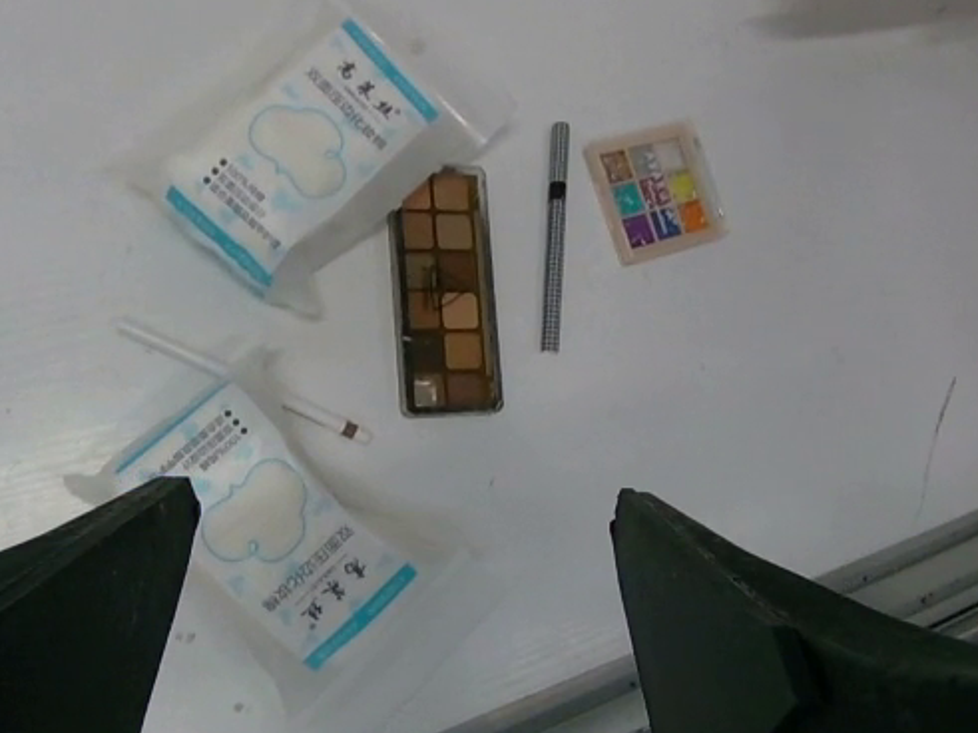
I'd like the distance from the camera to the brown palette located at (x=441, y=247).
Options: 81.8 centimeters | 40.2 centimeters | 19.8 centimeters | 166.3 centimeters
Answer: 40.2 centimeters
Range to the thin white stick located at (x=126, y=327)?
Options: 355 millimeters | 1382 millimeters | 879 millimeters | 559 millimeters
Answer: 355 millimeters
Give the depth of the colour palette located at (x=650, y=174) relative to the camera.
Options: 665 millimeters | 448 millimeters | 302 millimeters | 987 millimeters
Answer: 448 millimeters
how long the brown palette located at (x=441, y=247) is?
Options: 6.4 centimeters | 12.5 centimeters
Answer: 12.5 centimeters
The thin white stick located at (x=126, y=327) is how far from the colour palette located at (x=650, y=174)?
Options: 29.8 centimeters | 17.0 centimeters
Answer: 29.8 centimeters
